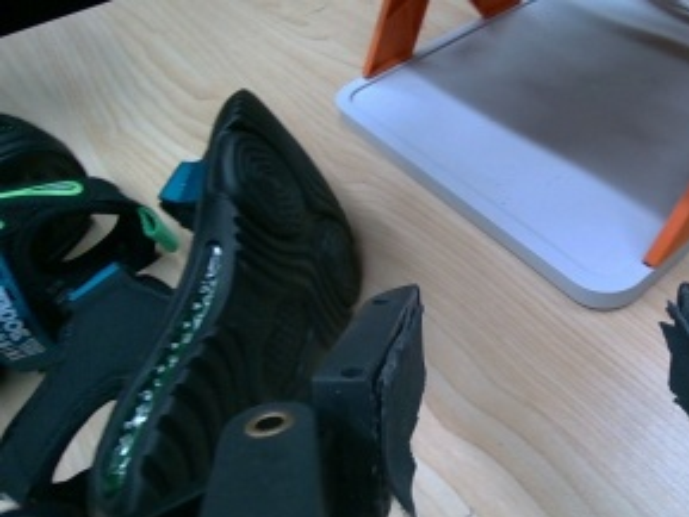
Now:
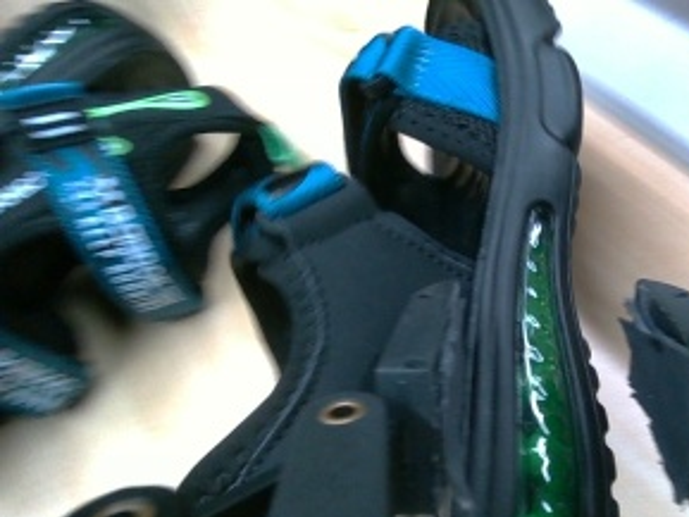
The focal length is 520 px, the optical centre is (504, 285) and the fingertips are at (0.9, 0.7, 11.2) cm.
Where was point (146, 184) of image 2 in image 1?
[14, 256]
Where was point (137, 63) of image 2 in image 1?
[26, 159]
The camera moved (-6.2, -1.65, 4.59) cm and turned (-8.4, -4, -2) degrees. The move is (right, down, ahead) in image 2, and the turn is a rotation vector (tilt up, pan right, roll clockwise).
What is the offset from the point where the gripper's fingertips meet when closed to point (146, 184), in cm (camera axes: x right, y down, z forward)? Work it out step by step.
In image 1: (14, 256)
Lens distortion: small
Without the rotation = (14, 256) rotated by (8.4, 4, 2) degrees = (72, 166)
Disparity in x = 72 - 146 = -74 px
Pixels from centre = 72 - 504 = -432 px
Depth = (focal length × move right - pixels from centre × move ahead) / disparity = (520 × (-6.2) - (-432) × 4.59) / (-74) = (-3224 - (-1982.88)) / (-74) = -1241.12 / (-74) = 16.8 cm
Right of the camera = (x - centre x) × depth / focal length = (146 - 504) × 16.8 / 520 = -11.6 cm
Down from the camera = (y - centre y) × depth / focal length = (184 - 285) × 16.8 / 520 = -3.3 cm
From the fingertips = (right, down, depth) - fingertips = (-11.6, -3.3, 16.8) - (0.9, 0.7, 11.2) = (-12.5, -4.0, 5.6) cm
Would the fingertips close on that exact spot? no
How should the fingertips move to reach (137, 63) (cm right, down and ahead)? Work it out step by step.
In image 1: (26, 159)
Lens distortion: small
Without the rotation = (26, 159) rotated by (8.4, 4, 2) degrees = (74, 69)
Disparity in x = 74 - 137 = -63 px
Pixels from centre = 74 - 504 = -430 px
Depth = (focal length × move right - pixels from centre × move ahead) / disparity = (520 × (-6.2) - (-430) × 4.59) / (-63) = (-3224 - (-1973.7)) / (-63) = -1250.3 / (-63) = 19.8 cm
Right of the camera ≈ -14.2 cm
Down from the camera ≈ -8.6 cm
From the fingertips = (right, down, depth) - fingertips = (-14.2, -8.6, 19.8) - (0.9, 0.7, 11.2) = (-15.1, -9.3, 8.6) cm
Would the fingertips close on that exact spot? no
